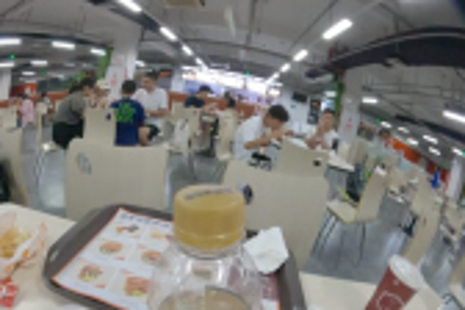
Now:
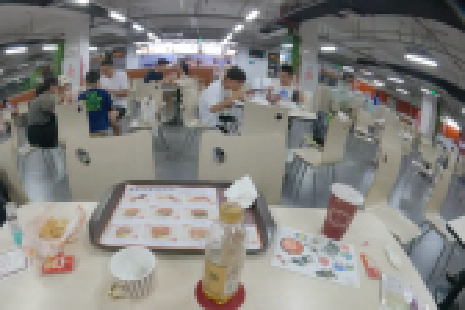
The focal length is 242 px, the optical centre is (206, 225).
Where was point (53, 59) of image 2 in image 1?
[100, 65]
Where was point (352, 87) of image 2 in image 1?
[387, 143]
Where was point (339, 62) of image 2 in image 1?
[377, 116]
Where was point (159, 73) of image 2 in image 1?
[200, 100]
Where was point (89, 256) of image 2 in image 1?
[38, 294]
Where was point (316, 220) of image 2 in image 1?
[357, 300]
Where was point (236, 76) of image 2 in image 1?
[277, 113]
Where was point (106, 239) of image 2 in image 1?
[64, 277]
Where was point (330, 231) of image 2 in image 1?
out of view
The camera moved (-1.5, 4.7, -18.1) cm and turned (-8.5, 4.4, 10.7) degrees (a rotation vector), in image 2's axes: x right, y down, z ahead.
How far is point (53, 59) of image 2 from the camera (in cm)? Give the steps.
In image 1: (100, 65)
Lens distortion: too large to triangulate
Estimated depth ≈ 452.3 cm
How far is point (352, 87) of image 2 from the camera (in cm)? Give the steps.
In image 1: (387, 143)
Lens distortion: too large to triangulate
Estimated depth ≈ 559.4 cm
